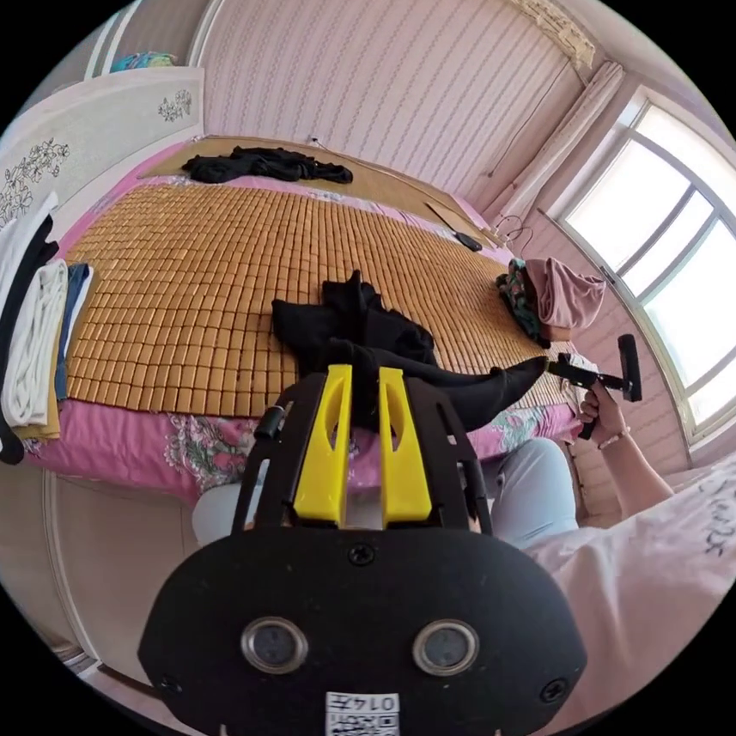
Operator: depth from camera for point (550, 501)
Give it in cm. Digits only.
Robot: 35.2
Operator: I want the one farther from the camera, point (215, 376) or point (170, 241).
Robot: point (170, 241)
Operator: Is it point (532, 338) or point (271, 293) that's farther from the camera?
Robot: point (532, 338)
Operator: Are the camera and point (489, 355) separated by more than 92 centimetres?
Robot: No.
Operator: i need the depth for point (415, 154)
Give it in cm. Digits only.
Robot: 134.4
Operator: How far is point (170, 241) from point (271, 293) (cm)? Digits only.
Robot: 33.3
